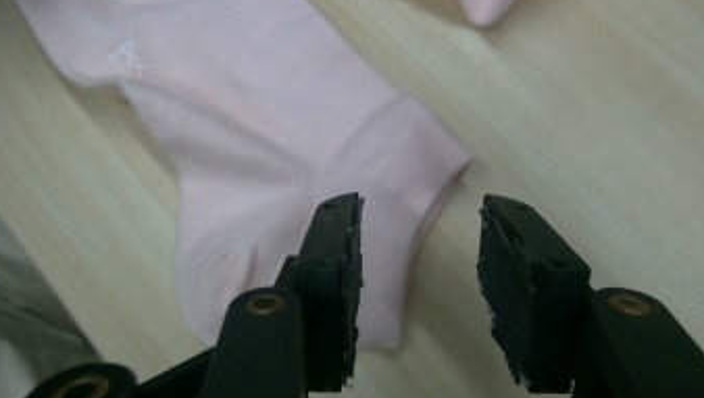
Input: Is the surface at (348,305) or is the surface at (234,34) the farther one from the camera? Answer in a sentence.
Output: Checking the surface at (348,305) against the surface at (234,34), the farther from the camera turns out to be the surface at (234,34).
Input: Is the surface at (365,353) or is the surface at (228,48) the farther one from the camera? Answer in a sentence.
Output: Checking the surface at (365,353) against the surface at (228,48), the farther from the camera turns out to be the surface at (228,48).
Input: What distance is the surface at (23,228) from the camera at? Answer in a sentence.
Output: Seen from the camera, the surface at (23,228) lies at a depth of 159 mm.
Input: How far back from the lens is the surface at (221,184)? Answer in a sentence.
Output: The surface at (221,184) lies at roughly 146 mm from the camera.
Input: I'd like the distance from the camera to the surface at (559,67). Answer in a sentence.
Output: The range from the camera to the surface at (559,67) is 139 mm.
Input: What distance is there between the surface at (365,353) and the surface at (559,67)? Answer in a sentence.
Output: The vector from the surface at (365,353) to the surface at (559,67) has a length of 107 mm.
